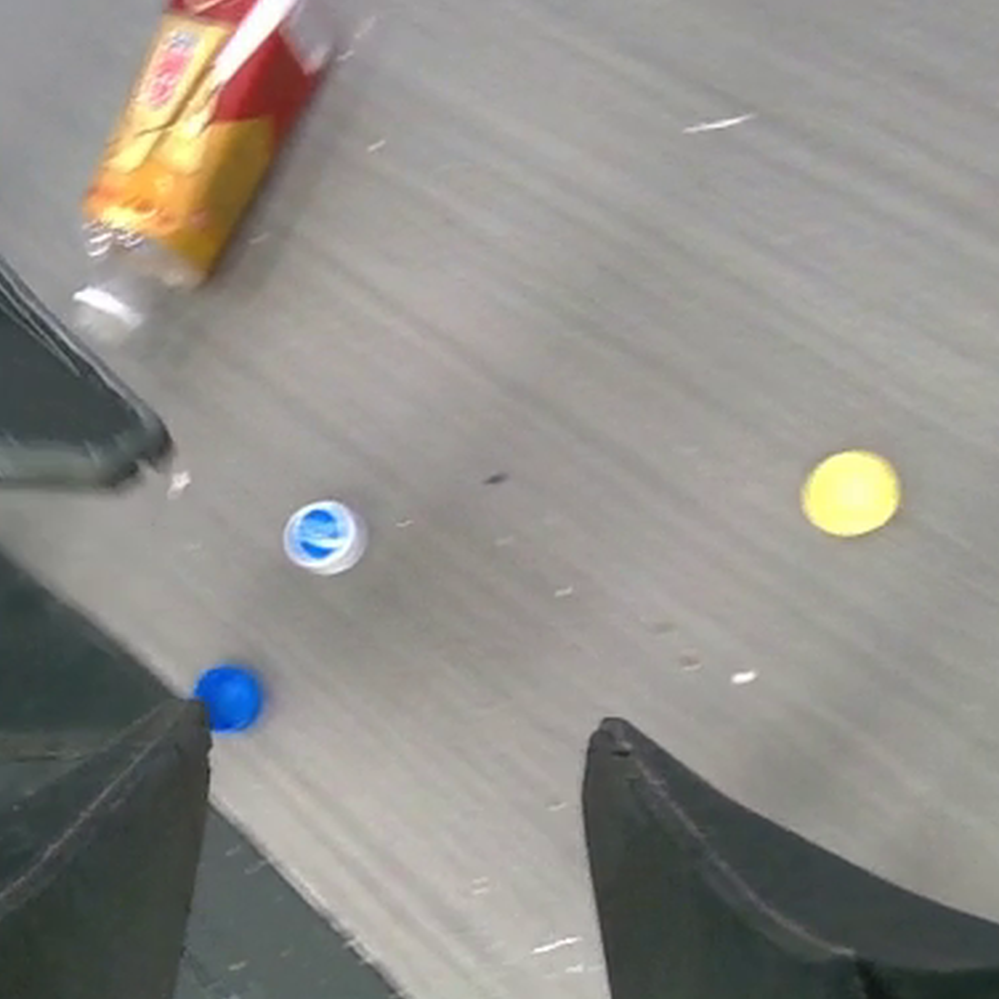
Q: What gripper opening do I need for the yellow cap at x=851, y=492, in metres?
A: 0.035 metres
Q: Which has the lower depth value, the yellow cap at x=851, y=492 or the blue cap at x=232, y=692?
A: the yellow cap
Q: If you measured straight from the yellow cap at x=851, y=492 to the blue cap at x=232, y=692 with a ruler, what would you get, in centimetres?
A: 27.3 centimetres
